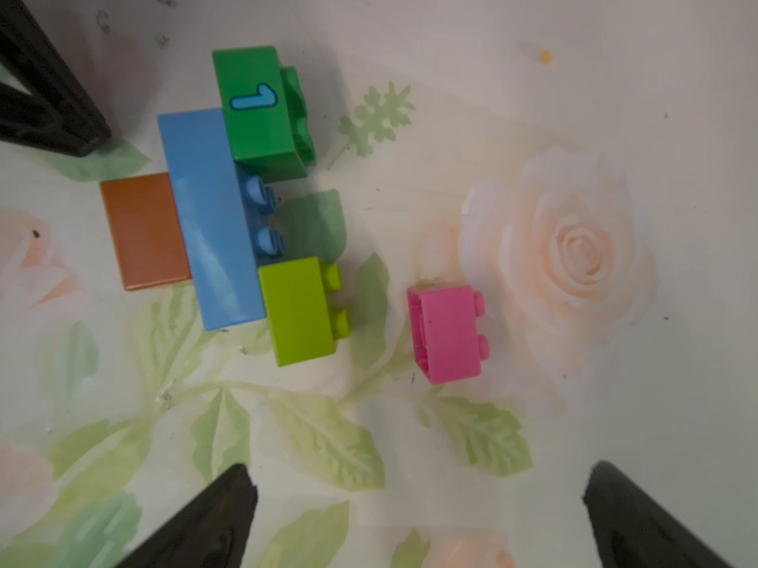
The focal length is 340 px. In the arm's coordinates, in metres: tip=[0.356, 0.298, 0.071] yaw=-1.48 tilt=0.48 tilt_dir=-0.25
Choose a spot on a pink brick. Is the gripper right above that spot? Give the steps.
Pink brick: at (448, 333)
Going straight down, the gripper lands at: (398, 398)
Gap right in the image ≈ 0.016 m
Gap up in the image ≈ 0.032 m
Image right, in the arm's axes = (cos(yaw), sin(yaw)) = (cos(-1.48), sin(-1.48)) = (0.091, -0.996)
Image up, in the arm's axes = (-sin(yaw), cos(yaw)) = (0.996, 0.091)
Move = gap right * image right + gap up * image up = 0.016 * (0.091, -0.996) + 0.032 * (0.996, 0.091) = (0.033, -0.013) m
Goal = tip + move = (0.356, 0.298) + (0.033, -0.013) = (0.389, 0.285) m
Length of the move = sqrt(0.033^2 + (-0.013)^2) = 0.035 m
Lined up (within 0.02 m)? 0.035 >= 0.02, so no
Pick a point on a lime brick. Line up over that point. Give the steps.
Lime brick: at (297, 309)
Going straight down, the gripper lands at: (398, 398)
Gap right in the image ≈ -0.038 m
Gap up in the image ≈ 0.041 m
Image right, in the arm's axes = (cos(yaw), sin(yaw)) = (cos(-1.48), sin(-1.48)) = (0.091, -0.996)
Image up, in the arm's axes = (-sin(yaw), cos(yaw)) = (0.996, 0.091)
Move = gap right * image right + gap up * image up = -0.038 * (0.091, -0.996) + 0.041 * (0.996, 0.091) = (0.037, 0.042) m
Goal = tip + move = (0.356, 0.298) + (0.037, 0.042) = (0.393, 0.340) m
Length of the move = sqrt(0.037^2 + 0.042^2) = 0.056 m
Lined up to begin with (within 0.02 m)? 0.056 >= 0.02, so no
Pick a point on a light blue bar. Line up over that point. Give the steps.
Light blue bar: at (207, 220)
Going straight down, the gripper lands at: (398, 398)
Gap right in the image ≈ -0.066 m
Gap up in the image ≈ 0.067 m
Image right, in the arm's axes = (cos(yaw), sin(yaw)) = (cos(-1.48), sin(-1.48)) = (0.091, -0.996)
Image up, in the arm's axes = (-sin(yaw), cos(yaw)) = (0.996, 0.091)
Move = gap right * image right + gap up * image up = -0.066 * (0.091, -0.996) + 0.067 * (0.996, 0.091) = (0.061, 0.072) m
Goal = tip + move = (0.356, 0.298) + (0.061, 0.072) = (0.417, 0.370) m
Length of the move = sqrt(0.061^2 + 0.072^2) = 0.094 m
Lined up to begin with (within 0.02 m)? 0.094 >= 0.02, so no
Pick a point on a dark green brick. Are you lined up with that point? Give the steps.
Dark green brick: at (257, 112)
Going straight down, the gripper lands at: (398, 398)
Gap right in the image ≈ -0.051 m
Gap up in the image ≈ 0.101 m
Image right, in the arm's axes = (cos(yaw), sin(yaw)) = (cos(-1.48), sin(-1.48)) = (0.091, -0.996)
Image up, in the arm's axes = (-sin(yaw), cos(yaw)) = (0.996, 0.091)
Move = gap right * image right + gap up * image up = -0.051 * (0.091, -0.996) + 0.101 * (0.996, 0.091) = (0.096, 0.060) m
Goal = tip + move = (0.356, 0.298) + (0.096, 0.060) = (0.452, 0.358) m
Length of the move = sqrt(0.096^2 + 0.060^2) = 0.113 m
Lined up (within 0.02 m)? 0.113 >= 0.02, so no
